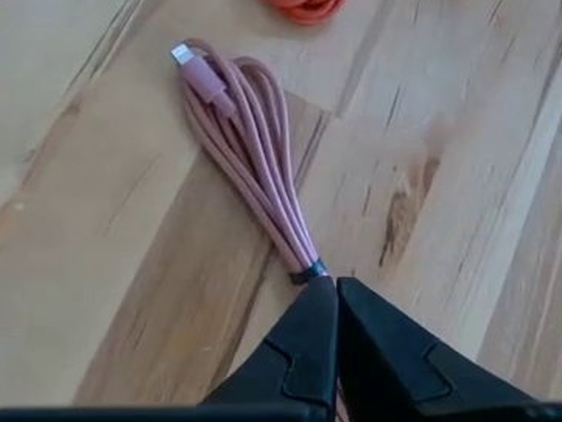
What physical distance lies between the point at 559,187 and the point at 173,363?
0.175 meters

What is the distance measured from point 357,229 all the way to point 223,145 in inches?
2.39

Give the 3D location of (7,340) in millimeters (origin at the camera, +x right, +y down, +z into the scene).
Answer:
(-93, 44, 171)

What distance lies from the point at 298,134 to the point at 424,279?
0.076 m

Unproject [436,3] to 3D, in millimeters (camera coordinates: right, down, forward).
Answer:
(68, -90, 216)

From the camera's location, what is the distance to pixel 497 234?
8.12 inches

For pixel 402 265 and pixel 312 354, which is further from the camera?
pixel 402 265

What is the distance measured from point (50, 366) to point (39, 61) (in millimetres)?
109

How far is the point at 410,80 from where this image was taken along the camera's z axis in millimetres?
209

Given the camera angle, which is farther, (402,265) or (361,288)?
(402,265)

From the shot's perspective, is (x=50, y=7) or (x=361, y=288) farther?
(x=50, y=7)

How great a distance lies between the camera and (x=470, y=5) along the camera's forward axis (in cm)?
21.9

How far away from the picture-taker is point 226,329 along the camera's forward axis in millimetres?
183

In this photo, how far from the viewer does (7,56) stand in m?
0.183

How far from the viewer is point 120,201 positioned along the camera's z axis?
0.183 meters

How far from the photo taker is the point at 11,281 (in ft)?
0.570

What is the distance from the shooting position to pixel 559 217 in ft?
0.697
